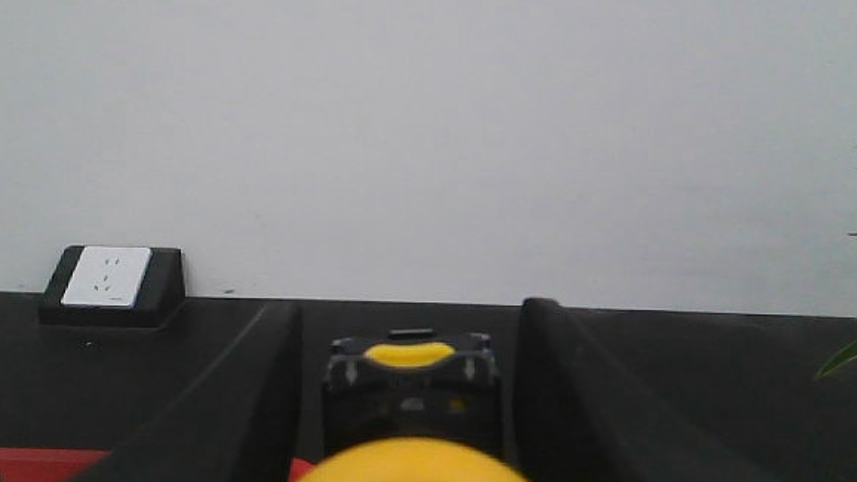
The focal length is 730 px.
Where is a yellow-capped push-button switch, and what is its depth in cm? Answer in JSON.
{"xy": [392, 355], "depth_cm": 9.9}
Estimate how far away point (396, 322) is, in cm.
90.4
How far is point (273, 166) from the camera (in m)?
0.92
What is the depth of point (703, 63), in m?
0.85
